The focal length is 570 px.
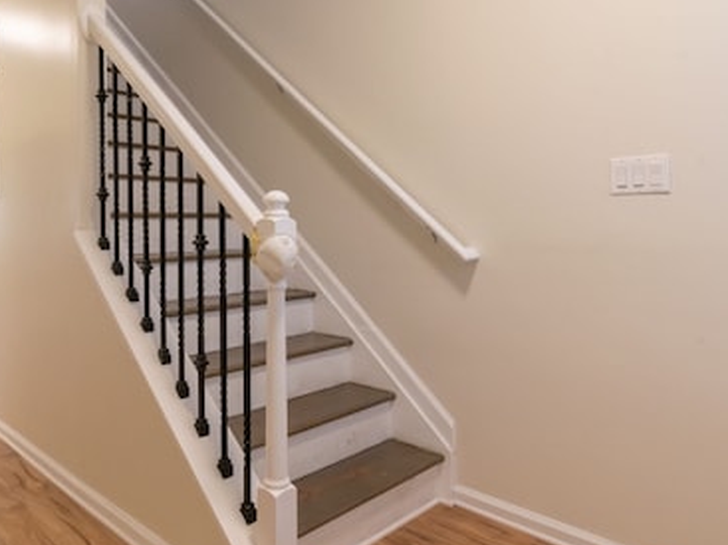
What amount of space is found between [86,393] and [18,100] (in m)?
1.32

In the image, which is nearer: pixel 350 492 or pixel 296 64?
pixel 350 492

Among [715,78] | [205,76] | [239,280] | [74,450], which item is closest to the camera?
[715,78]

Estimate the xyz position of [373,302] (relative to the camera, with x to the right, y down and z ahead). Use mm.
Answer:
(25, 117, 2399)

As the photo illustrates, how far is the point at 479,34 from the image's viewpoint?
2033 mm

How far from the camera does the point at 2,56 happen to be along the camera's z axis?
2324 millimetres

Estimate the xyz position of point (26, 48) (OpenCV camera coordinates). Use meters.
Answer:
(-1.43, -0.95, 2.15)

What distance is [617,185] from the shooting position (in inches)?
72.1

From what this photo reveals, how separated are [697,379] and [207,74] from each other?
258 centimetres

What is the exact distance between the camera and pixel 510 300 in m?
2.07

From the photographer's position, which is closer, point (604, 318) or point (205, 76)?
point (604, 318)

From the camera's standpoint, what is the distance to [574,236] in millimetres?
1926

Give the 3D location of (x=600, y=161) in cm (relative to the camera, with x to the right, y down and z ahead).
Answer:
(70, -35, 186)

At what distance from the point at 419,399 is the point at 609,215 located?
0.95m

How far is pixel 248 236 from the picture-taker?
4.52ft

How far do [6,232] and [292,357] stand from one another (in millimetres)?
1448

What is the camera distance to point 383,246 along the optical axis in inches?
92.4

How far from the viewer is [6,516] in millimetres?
1901

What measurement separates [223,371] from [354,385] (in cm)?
94

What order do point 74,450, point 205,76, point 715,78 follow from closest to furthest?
point 715,78, point 74,450, point 205,76

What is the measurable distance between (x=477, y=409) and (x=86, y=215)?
5.18 feet

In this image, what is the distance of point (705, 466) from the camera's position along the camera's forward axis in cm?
178

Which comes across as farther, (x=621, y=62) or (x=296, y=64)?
(x=296, y=64)
